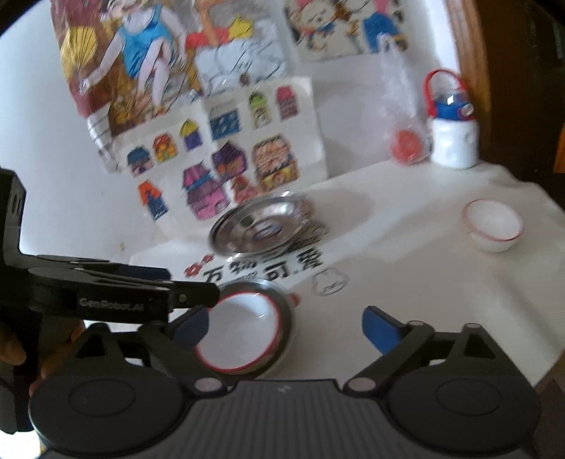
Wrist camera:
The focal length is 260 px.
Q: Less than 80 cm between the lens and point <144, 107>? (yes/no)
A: Yes
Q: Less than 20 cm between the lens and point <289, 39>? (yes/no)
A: No
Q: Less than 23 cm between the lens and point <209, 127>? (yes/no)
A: No
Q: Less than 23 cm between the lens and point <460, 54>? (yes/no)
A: No
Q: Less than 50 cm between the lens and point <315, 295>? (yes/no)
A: Yes
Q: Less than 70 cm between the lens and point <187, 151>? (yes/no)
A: Yes
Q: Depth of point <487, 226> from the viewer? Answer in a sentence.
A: The distance from the camera to point <487, 226> is 27.7 cm.
